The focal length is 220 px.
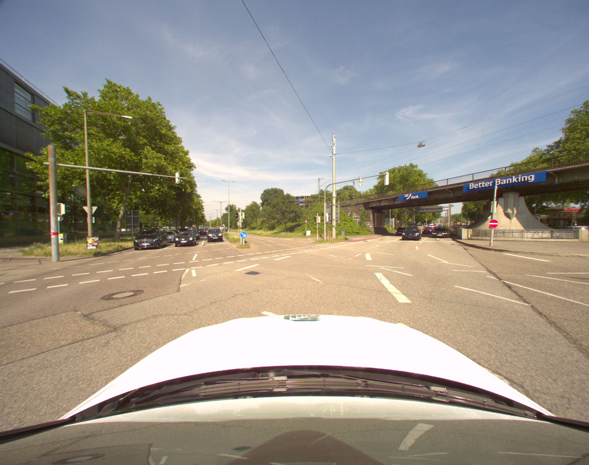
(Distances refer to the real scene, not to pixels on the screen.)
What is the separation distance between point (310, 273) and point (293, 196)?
3741cm

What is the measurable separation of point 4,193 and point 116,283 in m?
38.3

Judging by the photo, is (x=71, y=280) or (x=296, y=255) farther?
(x=296, y=255)

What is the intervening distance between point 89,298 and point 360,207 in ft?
138

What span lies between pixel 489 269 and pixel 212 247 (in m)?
18.2

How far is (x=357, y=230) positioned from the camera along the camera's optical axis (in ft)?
128

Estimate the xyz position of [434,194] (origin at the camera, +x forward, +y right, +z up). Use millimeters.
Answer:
(30106, 18531, 4897)

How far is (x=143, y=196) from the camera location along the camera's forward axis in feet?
102

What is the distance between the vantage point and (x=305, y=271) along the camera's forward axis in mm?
8148

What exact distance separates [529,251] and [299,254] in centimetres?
1291

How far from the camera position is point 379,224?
44.2 m

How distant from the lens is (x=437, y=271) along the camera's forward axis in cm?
758

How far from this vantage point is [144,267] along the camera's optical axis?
32.5 feet

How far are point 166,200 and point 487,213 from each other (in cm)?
4323

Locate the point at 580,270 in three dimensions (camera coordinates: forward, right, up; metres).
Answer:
(7.32, 9.37, -1.30)

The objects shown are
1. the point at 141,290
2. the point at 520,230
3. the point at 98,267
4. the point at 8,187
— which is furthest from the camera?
the point at 8,187

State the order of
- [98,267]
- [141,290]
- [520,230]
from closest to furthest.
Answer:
1. [141,290]
2. [98,267]
3. [520,230]

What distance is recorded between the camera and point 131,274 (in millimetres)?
8472

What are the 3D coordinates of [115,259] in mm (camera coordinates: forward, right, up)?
(12904, -10753, -1661)

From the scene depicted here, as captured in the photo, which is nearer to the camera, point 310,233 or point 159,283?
point 159,283

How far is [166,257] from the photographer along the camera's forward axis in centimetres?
1376

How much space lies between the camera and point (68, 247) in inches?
585

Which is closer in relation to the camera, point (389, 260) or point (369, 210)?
point (389, 260)
